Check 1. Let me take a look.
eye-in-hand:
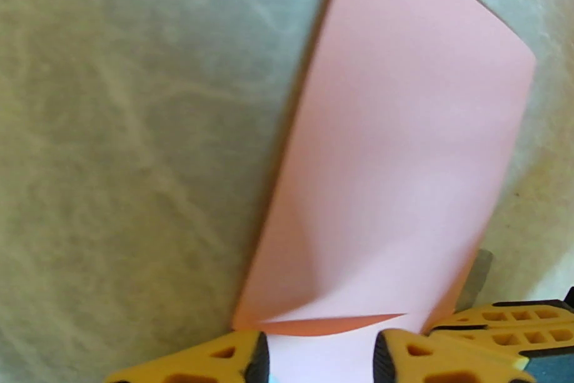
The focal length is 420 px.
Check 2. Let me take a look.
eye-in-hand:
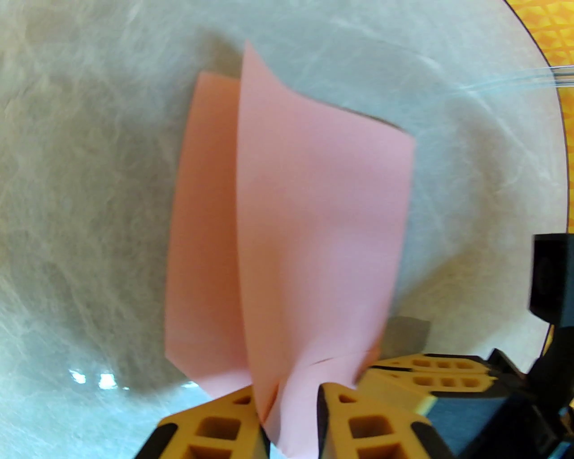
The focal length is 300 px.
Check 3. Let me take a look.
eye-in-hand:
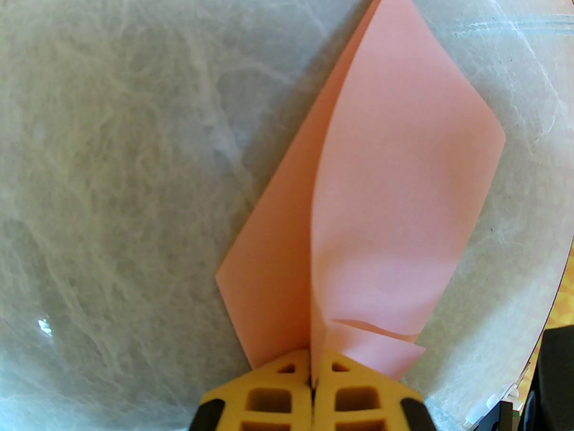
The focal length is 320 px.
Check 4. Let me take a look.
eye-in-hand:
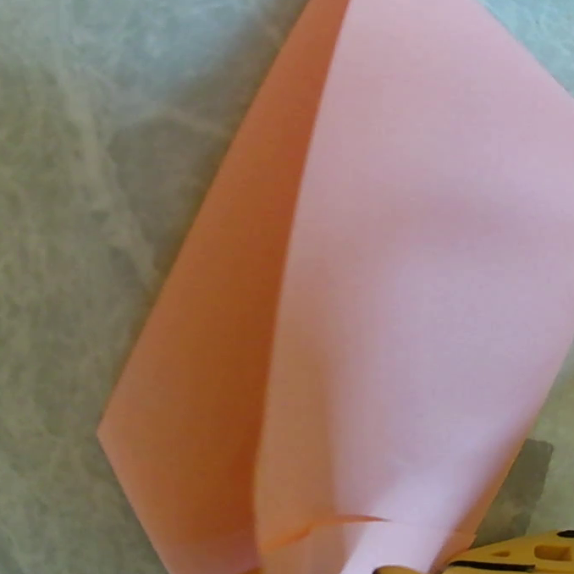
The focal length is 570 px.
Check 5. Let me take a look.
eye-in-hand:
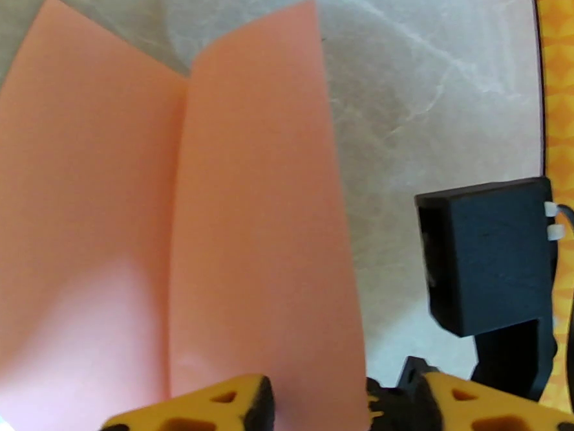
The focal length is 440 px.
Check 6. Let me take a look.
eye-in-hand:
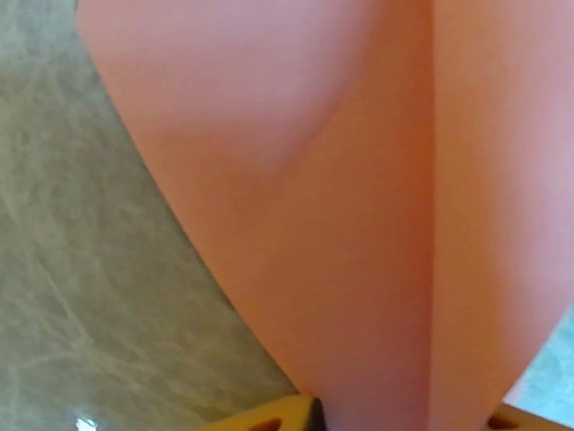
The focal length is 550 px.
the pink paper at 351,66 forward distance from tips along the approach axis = 2.1cm.
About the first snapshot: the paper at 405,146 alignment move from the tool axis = 3.3cm to the right and 2.8cm up.
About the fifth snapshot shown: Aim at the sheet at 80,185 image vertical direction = Up.
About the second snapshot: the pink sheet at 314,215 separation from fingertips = 6.0cm.
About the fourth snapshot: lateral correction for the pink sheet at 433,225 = 2.9cm to the right.
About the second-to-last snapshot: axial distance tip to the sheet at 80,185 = 3.3cm.
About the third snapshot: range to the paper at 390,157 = 9.2cm.
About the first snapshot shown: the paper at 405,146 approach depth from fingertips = 3.5cm.
